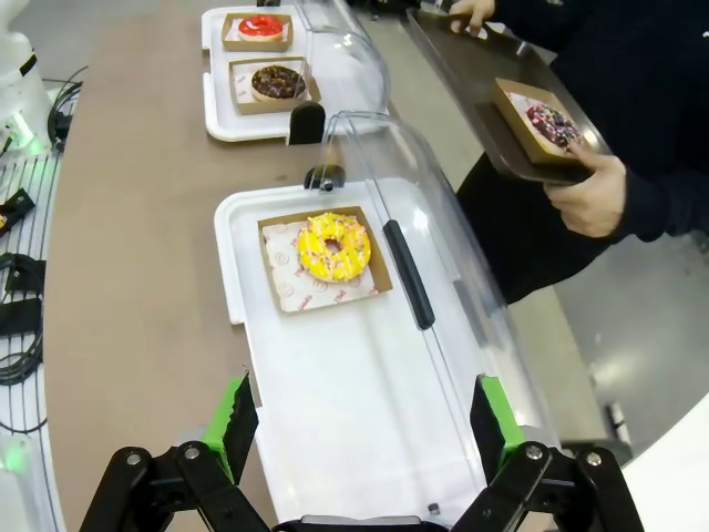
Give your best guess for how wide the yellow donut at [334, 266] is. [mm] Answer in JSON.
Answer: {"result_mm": 92}
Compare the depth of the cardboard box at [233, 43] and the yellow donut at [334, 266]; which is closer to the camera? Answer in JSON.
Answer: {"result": "yellow donut"}
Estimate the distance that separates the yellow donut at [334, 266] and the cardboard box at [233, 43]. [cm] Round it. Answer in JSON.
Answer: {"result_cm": 52}
